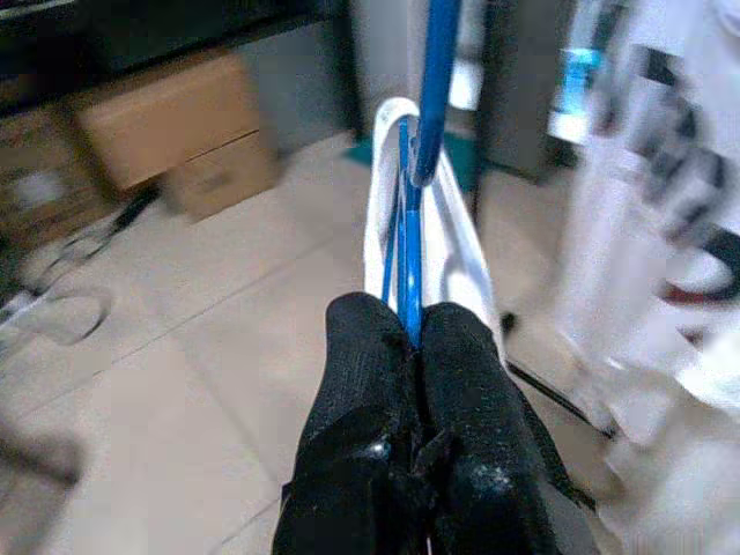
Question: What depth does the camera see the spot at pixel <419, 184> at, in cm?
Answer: 9.8

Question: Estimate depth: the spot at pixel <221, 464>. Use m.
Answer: 0.910

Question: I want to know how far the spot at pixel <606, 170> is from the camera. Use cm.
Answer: 55.0

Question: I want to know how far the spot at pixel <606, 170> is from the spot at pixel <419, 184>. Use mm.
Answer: 539

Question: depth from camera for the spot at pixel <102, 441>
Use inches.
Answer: 38.8

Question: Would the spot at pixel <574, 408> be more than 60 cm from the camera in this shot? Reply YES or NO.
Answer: YES

